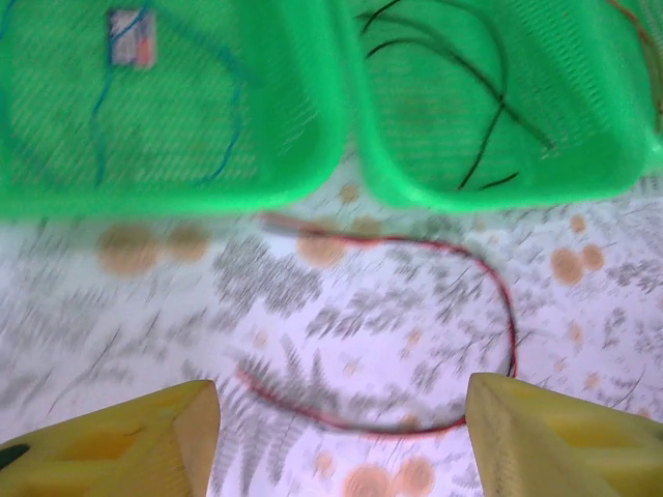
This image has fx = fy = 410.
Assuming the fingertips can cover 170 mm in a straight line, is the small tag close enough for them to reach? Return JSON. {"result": false}
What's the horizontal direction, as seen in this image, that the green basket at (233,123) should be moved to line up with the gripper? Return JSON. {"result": "right"}
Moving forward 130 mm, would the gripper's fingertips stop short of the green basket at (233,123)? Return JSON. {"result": true}
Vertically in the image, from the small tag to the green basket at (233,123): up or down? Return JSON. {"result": "down"}
